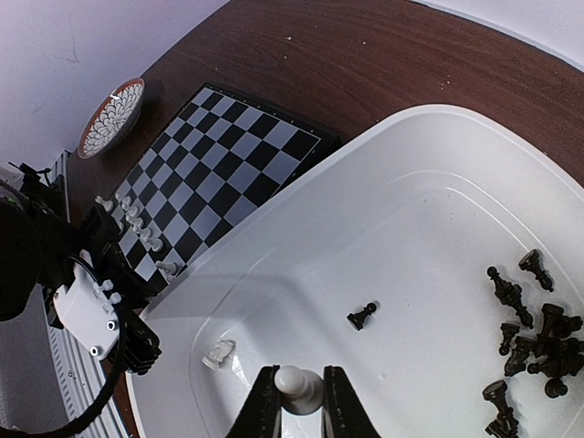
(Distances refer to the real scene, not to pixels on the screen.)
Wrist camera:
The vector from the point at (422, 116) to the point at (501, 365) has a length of twenty centimetres.
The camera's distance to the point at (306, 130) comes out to thirty-three centimetres.
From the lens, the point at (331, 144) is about thirty-one centimetres away.
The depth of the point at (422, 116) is twenty-one centimetres.
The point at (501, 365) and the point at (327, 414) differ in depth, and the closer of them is the point at (327, 414).
